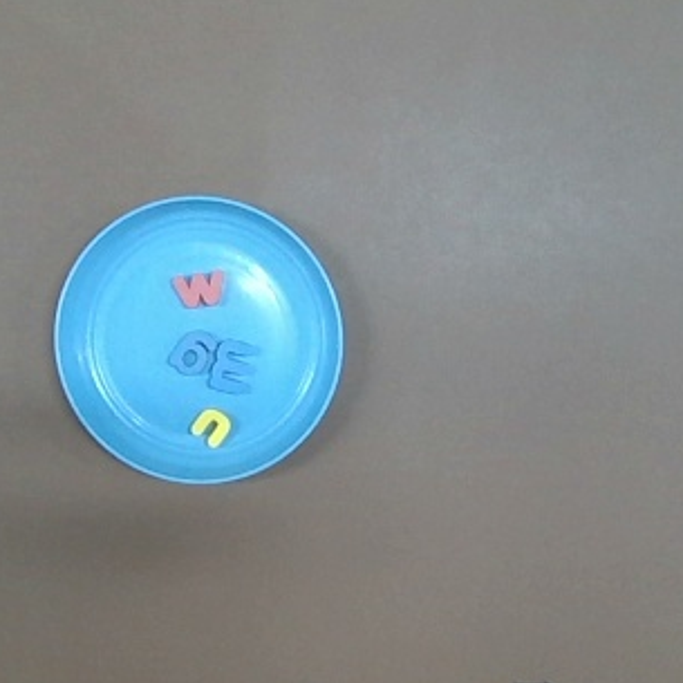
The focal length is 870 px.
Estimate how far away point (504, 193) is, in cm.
60.8
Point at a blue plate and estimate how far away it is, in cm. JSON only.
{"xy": [200, 314], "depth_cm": 61.3}
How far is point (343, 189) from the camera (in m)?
0.608
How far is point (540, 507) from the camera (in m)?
0.634
